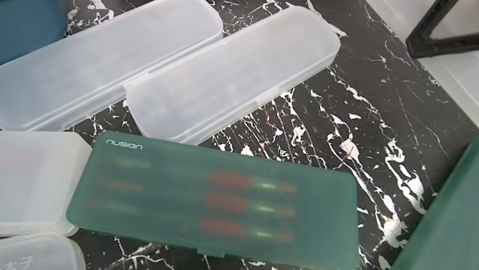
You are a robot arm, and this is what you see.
* **object width the dark green case at pixel [210, 201]:** 7cm
* **the dark green case at pixel [210, 201] span:** 20cm
* **the dark green case at pixel [210, 201] observed depth:** 19cm
